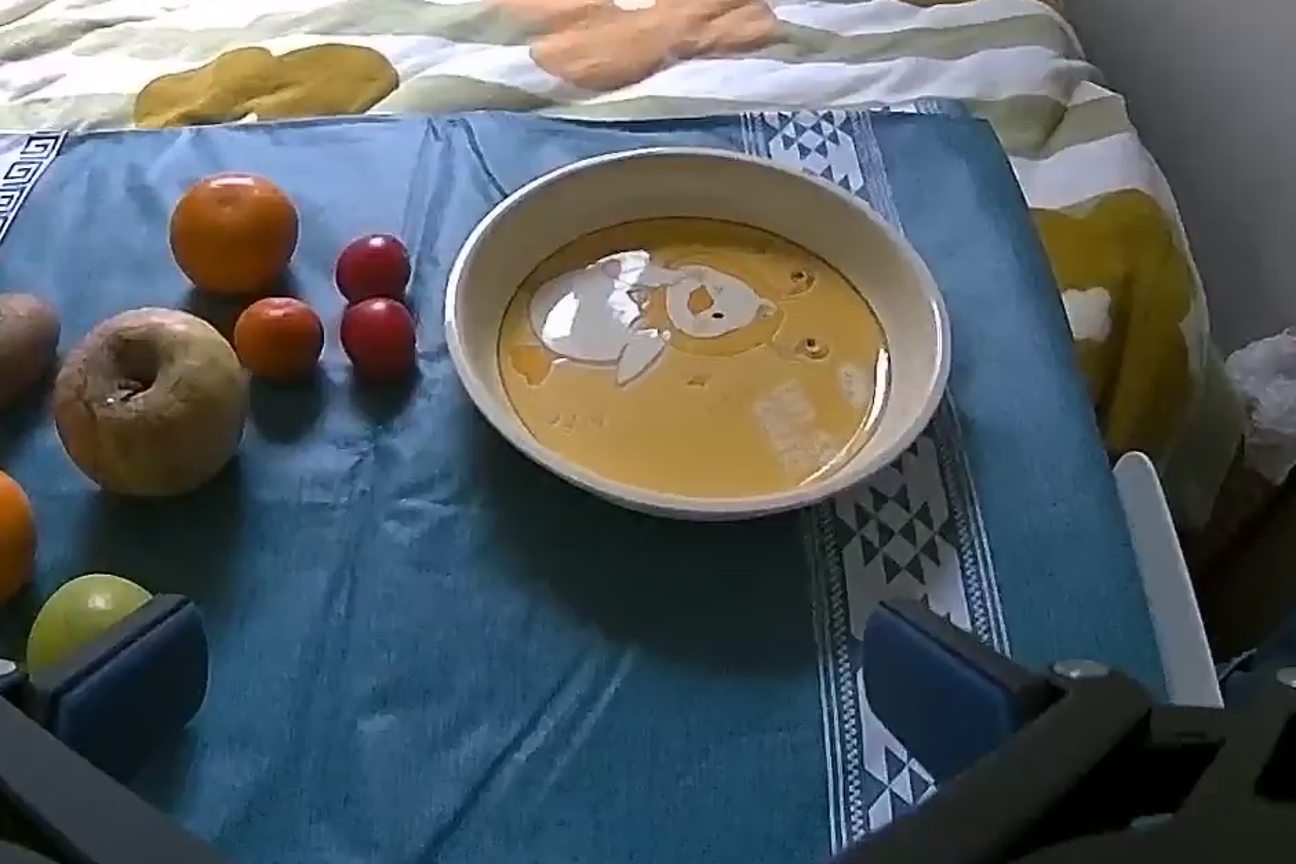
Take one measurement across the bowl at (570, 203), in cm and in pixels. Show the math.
Actual span ≈ 19.8 cm
Edges: (444, 321), (949, 346)
Span in the image = √((949 - 444)² + (346 - 321)²) = 506 px
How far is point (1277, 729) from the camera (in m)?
0.068
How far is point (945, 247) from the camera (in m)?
0.458
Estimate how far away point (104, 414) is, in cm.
34.1
